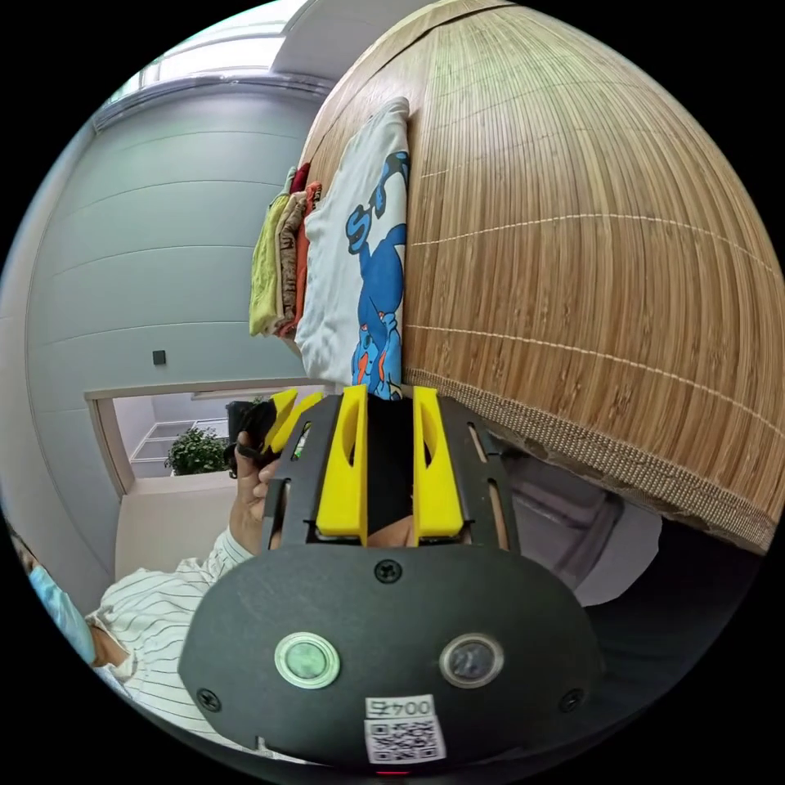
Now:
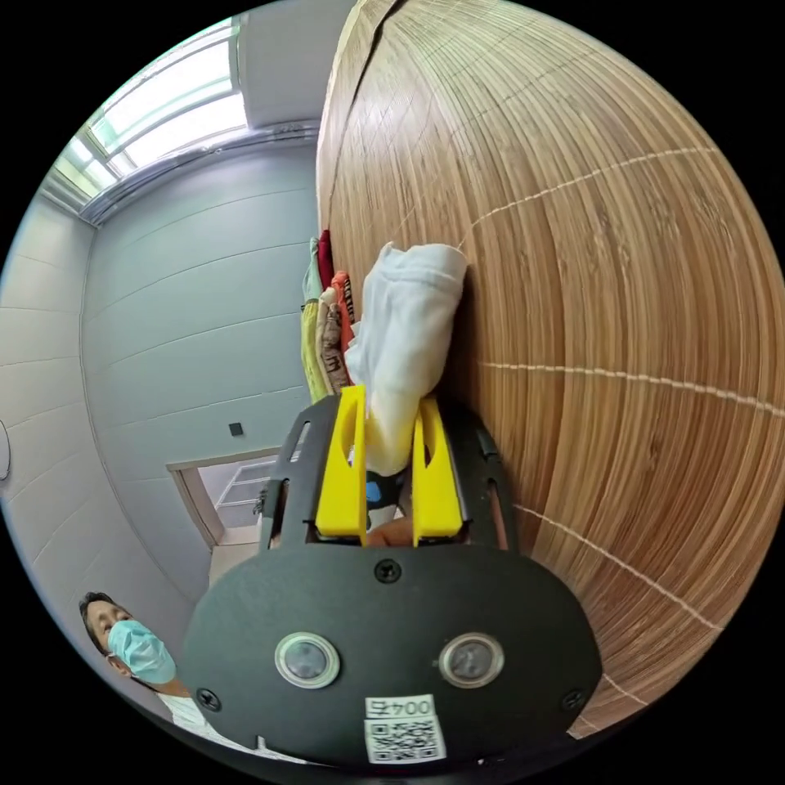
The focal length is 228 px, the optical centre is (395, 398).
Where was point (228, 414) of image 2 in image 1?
[154, 341]
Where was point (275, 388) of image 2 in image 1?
[208, 318]
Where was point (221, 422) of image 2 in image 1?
[145, 348]
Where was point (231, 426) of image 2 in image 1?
[154, 354]
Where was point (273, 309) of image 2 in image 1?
[226, 239]
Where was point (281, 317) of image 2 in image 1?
[231, 248]
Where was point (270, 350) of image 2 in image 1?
[211, 279]
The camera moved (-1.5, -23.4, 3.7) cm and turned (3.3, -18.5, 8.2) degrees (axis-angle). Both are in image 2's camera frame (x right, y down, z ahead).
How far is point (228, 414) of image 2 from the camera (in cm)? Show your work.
Same point in image 1: (154, 341)
Lens distortion: too large to triangulate
Depth by eye ≈ 146.7 cm
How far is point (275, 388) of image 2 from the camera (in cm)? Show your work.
Same point in image 1: (208, 318)
Lens distortion: too large to triangulate
Depth by eye ≈ 156.1 cm
